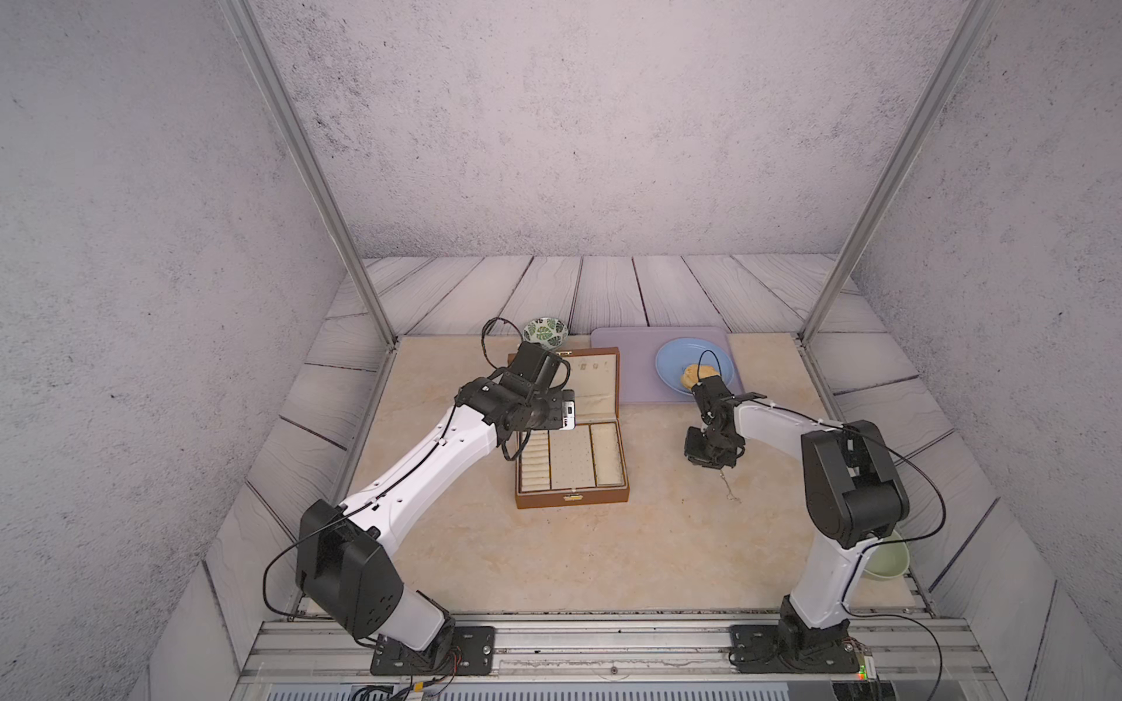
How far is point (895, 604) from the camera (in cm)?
79.8
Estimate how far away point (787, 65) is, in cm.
78.4
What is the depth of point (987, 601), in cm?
74.2
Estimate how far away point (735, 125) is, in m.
0.856
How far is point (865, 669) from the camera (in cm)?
71.8
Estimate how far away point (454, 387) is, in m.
1.133
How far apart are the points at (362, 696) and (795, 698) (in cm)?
70.4
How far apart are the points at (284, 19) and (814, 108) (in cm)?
94.5
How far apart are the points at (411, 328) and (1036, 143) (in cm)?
131.5
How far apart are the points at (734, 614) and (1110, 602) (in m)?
0.487
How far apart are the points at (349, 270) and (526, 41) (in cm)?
64.3
